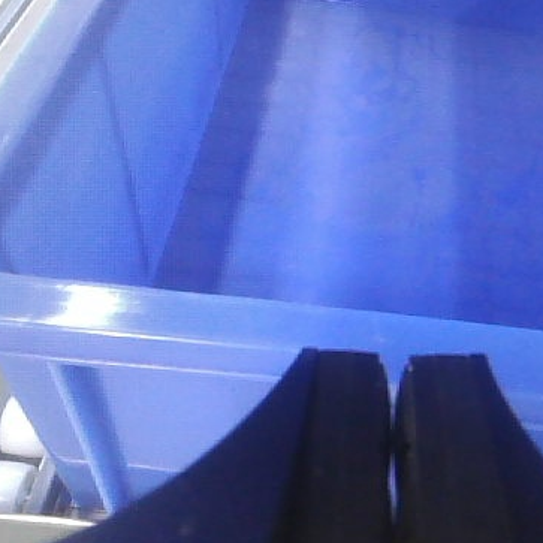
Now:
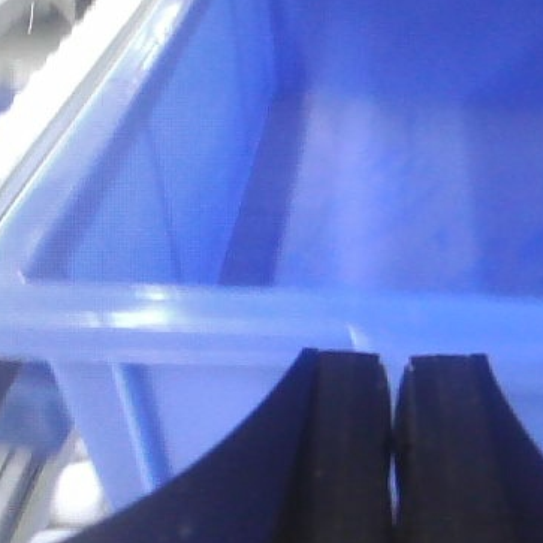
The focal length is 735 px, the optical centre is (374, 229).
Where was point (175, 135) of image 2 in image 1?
[135, 60]
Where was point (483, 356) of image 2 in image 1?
on the gripper
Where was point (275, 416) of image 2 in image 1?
on the gripper
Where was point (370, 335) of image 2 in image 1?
hidden
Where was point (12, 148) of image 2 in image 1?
out of view
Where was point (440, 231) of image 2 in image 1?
[418, 167]
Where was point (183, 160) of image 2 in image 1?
[143, 87]
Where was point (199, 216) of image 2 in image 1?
[160, 142]
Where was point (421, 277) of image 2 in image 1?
[393, 218]
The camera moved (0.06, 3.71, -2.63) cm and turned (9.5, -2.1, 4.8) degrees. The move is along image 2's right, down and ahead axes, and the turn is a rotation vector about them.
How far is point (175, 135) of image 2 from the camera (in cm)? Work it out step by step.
Match in image 1: (135, 60)
Lens distortion: small
Without the rotation = (135, 60) rotated by (-9.5, 2.1, -4.8) degrees = (161, 204)
Shift in y = 204 - 135 = 69 px
Pixels from centre = 204 - 229 = -25 px
Depth = (focal length * move down - pixels from centre * move ahead) / shift = (735 * 3.71 - (-25) * (-2.63)) / 69 = (2726.85 - 65.75) / 69 = 2661.1 / 69 = 38.6 cm
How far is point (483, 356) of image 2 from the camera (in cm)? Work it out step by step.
Match in image 1: it moves with the camera, so can't triangulate
Depth by eye: about 11.4 cm
